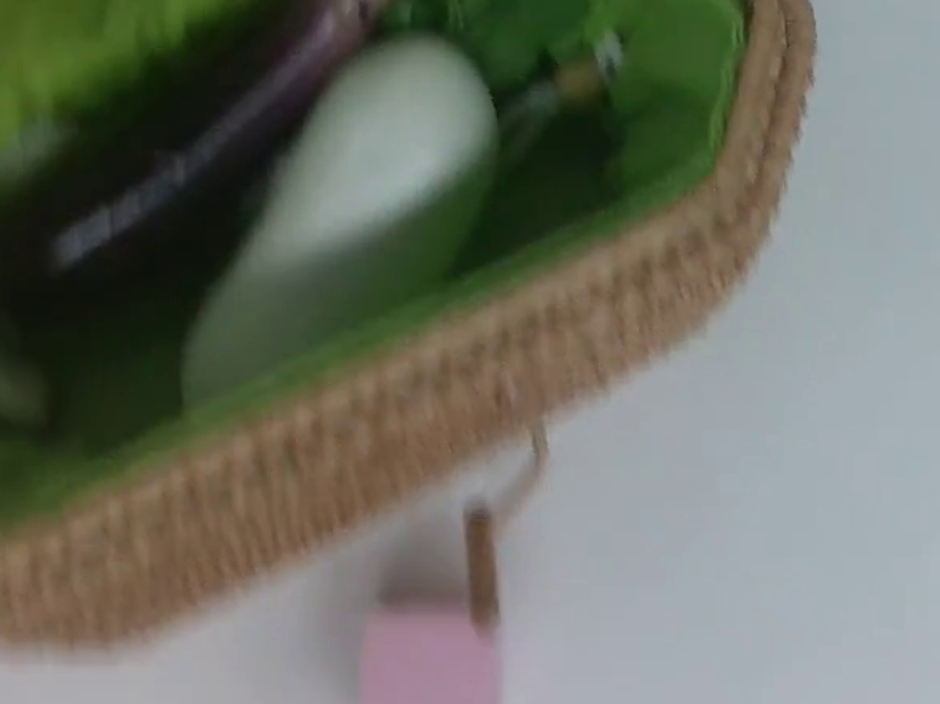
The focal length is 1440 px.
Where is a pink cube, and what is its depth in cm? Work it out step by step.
Position in the image: (427, 653)
Edge pixels: (360, 673), (499, 673)
Size in the image = 499 − 360 = 139 px
True size ≈ 3.6 cm
Distance from the camera = focal length × true size ÷ size in the image = 1440 × 3.6 ÷ 139 = 37.3 cm
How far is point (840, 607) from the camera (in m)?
0.428
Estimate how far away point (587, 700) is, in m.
0.415
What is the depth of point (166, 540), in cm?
30.3
